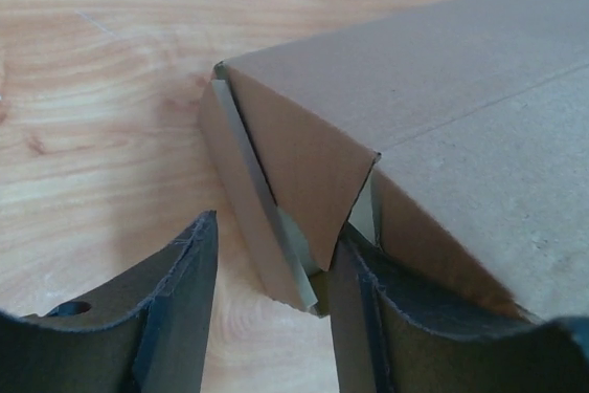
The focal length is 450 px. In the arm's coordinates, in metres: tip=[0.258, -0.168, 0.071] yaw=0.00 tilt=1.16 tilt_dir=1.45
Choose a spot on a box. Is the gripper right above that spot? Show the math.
Box: at (486, 119)
Going straight down, the gripper lands at: (250, 231)
Gap right in the image ≈ 0.044 m
Gap up in the image ≈ 0.022 m
Image right, in the arm's axes = (cos(yaw), sin(yaw)) = (cos(0.00), sin(0.00)) = (1.000, 0.000)
Image up, in the arm's axes = (-sin(yaw), cos(yaw)) = (0.000, 1.000)
Move = gap right * image right + gap up * image up = 0.044 * (1.000, 0.000) + 0.022 * (0.000, 1.000) = (0.044, 0.022) m
Target = tip + move = (0.258, -0.168) + (0.044, 0.022) = (0.302, -0.146) m
Distance to move = sqrt(0.044^2 + 0.022^2) = 0.049 m
Lined up (within 0.02 m)? 0.049 >= 0.02, so no
